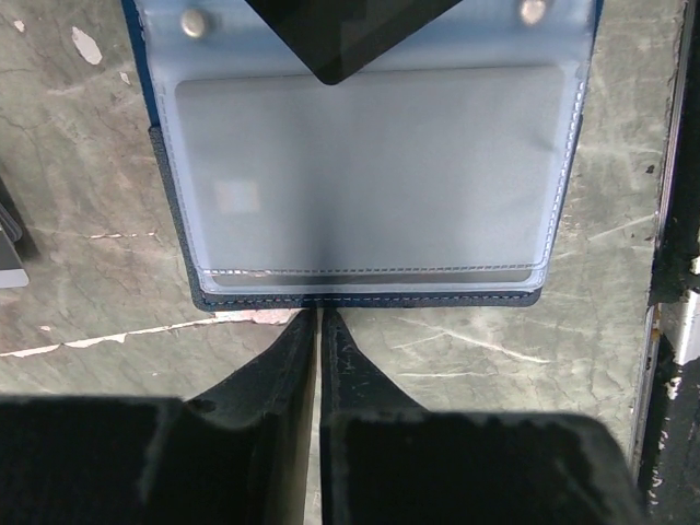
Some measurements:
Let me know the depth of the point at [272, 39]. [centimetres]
10.0 centimetres from the camera.
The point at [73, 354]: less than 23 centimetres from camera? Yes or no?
yes
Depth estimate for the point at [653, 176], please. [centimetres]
Close to 12.4 centimetres.
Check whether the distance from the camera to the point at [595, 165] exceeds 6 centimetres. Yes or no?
yes
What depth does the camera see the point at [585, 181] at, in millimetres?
125 millimetres.
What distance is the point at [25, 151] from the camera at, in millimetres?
The camera is 124 millimetres from the point at [25, 151].
